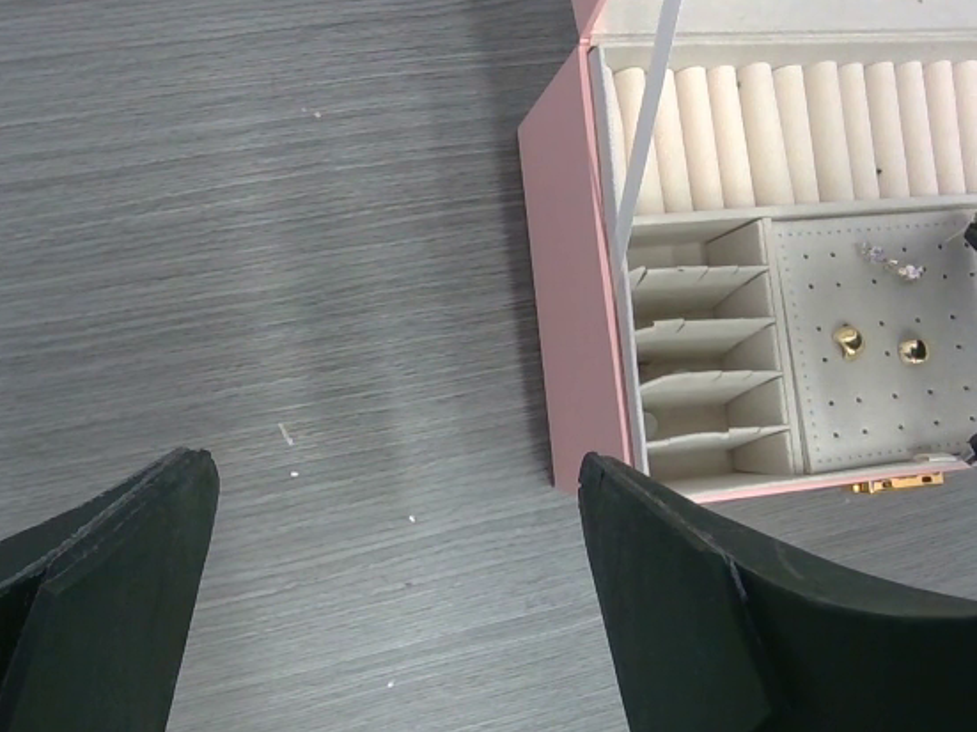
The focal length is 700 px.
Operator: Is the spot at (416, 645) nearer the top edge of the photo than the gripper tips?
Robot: No
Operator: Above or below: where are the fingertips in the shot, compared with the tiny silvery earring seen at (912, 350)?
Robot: Below
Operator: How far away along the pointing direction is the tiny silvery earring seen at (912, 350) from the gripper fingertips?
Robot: 3.7 inches
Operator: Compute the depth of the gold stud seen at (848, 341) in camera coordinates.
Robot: 10.2 inches
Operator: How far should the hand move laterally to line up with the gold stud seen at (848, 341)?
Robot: 6.6 inches right
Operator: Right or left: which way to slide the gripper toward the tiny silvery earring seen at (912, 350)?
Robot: Right
